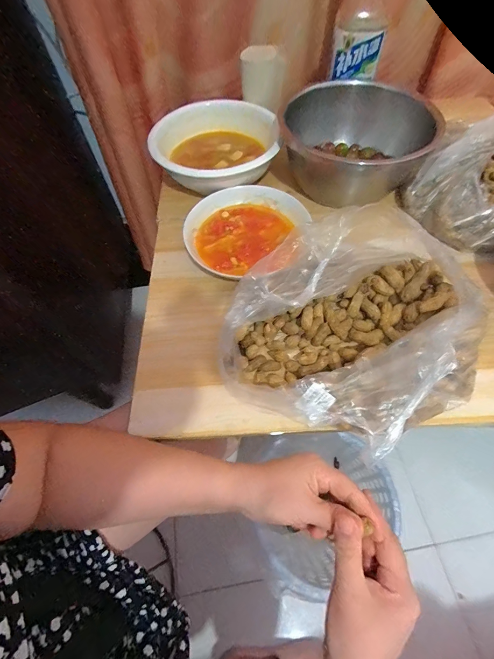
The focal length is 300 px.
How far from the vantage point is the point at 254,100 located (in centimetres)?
53.0

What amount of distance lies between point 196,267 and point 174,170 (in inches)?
6.14

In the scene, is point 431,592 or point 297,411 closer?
point 297,411

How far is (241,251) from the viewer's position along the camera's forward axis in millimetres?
439

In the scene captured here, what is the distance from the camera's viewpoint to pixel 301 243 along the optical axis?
35.8cm

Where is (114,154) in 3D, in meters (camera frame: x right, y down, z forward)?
(-0.315, -0.414, 0.718)

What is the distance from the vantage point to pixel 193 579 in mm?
668

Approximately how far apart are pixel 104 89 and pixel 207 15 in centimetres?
25.3

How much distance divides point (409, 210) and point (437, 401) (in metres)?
0.316

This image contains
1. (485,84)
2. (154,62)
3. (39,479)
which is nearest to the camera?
(39,479)

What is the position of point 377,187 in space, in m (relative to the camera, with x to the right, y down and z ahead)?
(0.210, -0.228, 0.486)

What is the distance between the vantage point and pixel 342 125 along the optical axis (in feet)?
1.727

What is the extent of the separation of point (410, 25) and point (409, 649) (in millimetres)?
1334

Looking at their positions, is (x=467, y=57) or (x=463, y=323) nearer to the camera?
(x=463, y=323)

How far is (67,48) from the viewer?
528mm

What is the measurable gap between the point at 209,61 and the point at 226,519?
102.6 centimetres

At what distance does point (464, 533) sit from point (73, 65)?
4.217 feet

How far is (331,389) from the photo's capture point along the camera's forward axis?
1.013 feet

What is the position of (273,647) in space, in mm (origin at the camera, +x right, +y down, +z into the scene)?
(53, 637, 605)

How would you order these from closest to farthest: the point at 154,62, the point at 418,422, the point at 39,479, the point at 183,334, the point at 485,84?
the point at 39,479 < the point at 418,422 < the point at 183,334 < the point at 154,62 < the point at 485,84

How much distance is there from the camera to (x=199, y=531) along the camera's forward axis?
0.701 meters

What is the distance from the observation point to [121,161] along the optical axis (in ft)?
2.408
